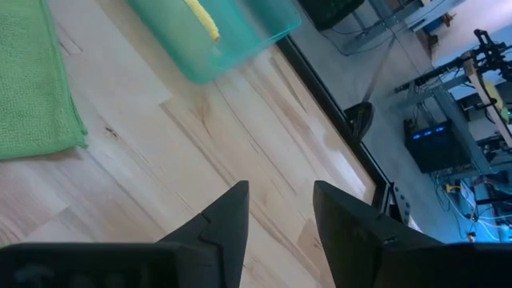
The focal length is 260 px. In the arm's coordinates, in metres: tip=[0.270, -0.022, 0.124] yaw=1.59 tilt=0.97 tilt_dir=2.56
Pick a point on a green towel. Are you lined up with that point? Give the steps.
Green towel: pixel (42, 126)
Going straight down, the gripper lands at: (155, 219)
Error right in the image ≈ -0.091 m
Error up in the image ≈ 0.059 m
Image right, in the arm's axes = (cos(yaw), sin(yaw)) = (cos(1.59), sin(1.59)) = (-0.019, 1.000)
Image up, in the arm's axes = (-sin(yaw), cos(yaw)) = (-1.000, -0.019)
Move = error right * image right + error up * image up = -0.091 * (-0.019, 1.000) + 0.059 * (-1.000, -0.019) = (-0.057, -0.092) m
New position = tip + move = (0.270, -0.022) + (-0.057, -0.092) = (0.213, -0.114) m
Length of the move = sqrt((-0.057)^2 + (-0.092)^2) = 0.108 m
Lined up (within 0.02 m)? 0.108 >= 0.02, so no
